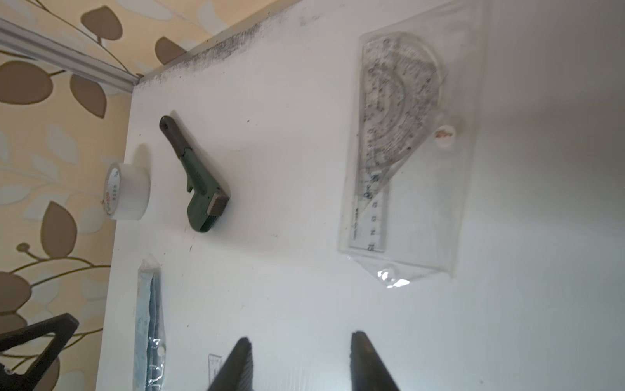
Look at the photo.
closer: pixel (60, 251) or pixel (466, 334): Pixel (466, 334)
pixel (139, 197) depth value: 43.2 cm
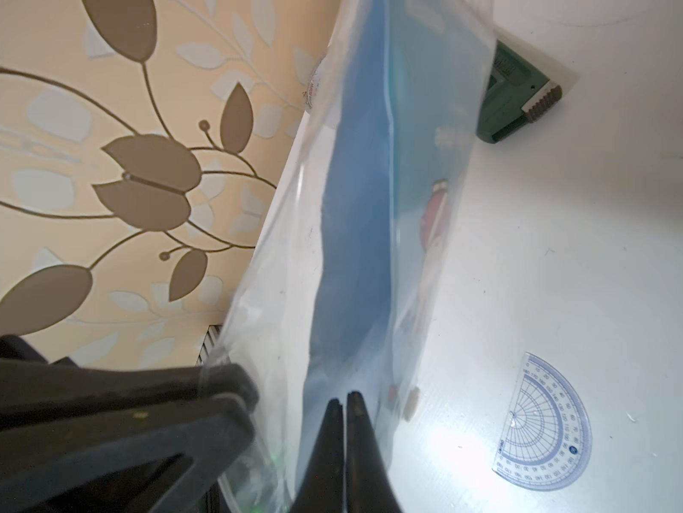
closer: pixel (397, 449) or pixel (186, 231): Pixel (397, 449)
pixel (75, 217) depth value: 43.9 cm
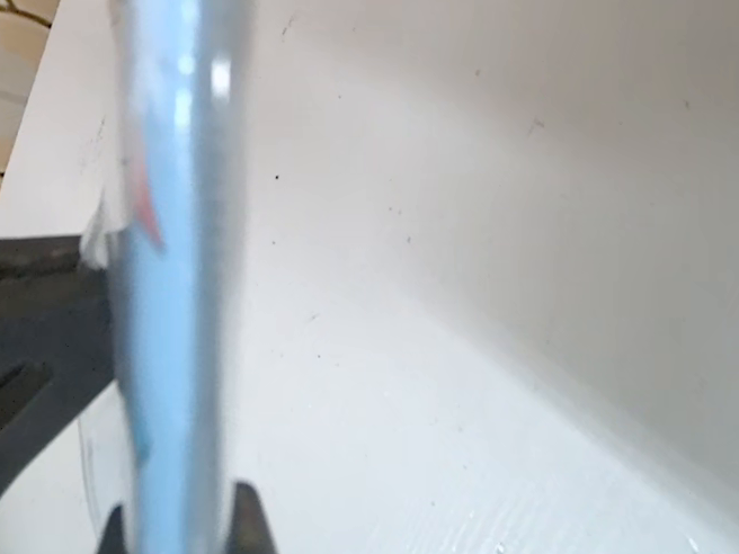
closer: pixel (368, 483) or pixel (709, 221): Pixel (709, 221)
pixel (531, 395) depth value: 23.7 cm
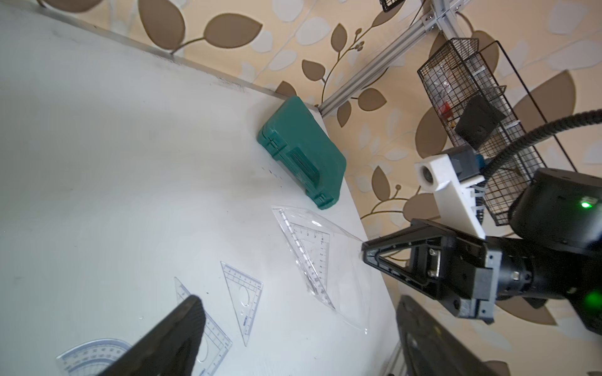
closer: pixel (130, 25) or pixel (463, 139): Pixel (130, 25)
pixel (280, 62) depth value: 53.7 cm
